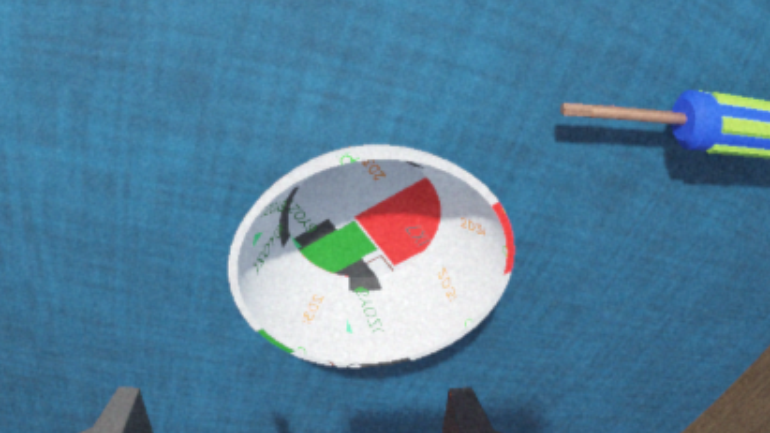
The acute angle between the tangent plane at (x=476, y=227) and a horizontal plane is 61°.
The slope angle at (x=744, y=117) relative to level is 52°.
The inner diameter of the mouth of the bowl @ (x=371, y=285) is 3.3 inches.
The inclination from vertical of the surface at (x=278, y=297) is 28°.
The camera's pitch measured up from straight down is 37°.
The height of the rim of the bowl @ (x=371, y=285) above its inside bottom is 1.1 inches.
